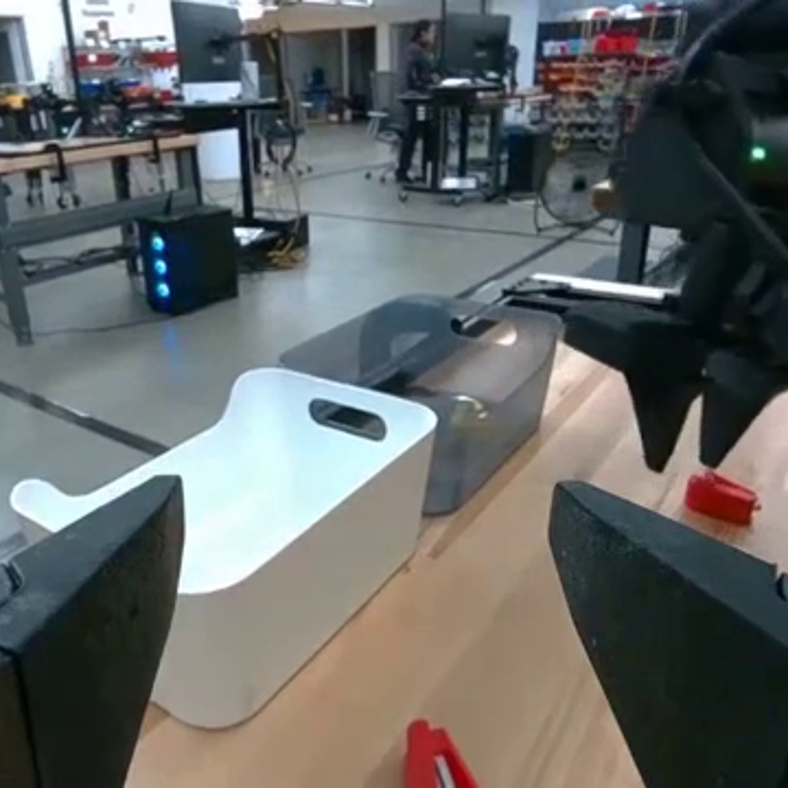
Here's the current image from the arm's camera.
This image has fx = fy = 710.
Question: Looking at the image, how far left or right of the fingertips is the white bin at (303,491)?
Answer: 0.8 inches left

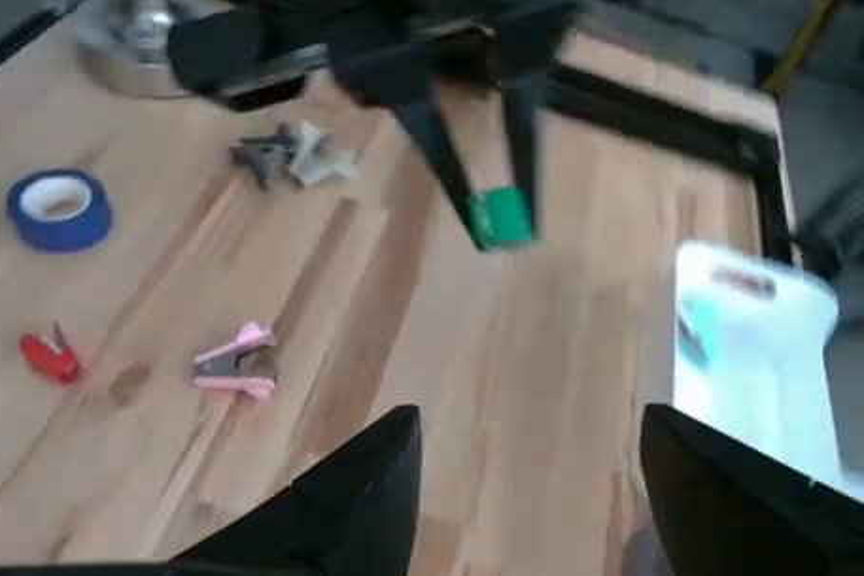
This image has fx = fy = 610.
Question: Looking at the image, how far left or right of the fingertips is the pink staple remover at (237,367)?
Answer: 6.9 inches left

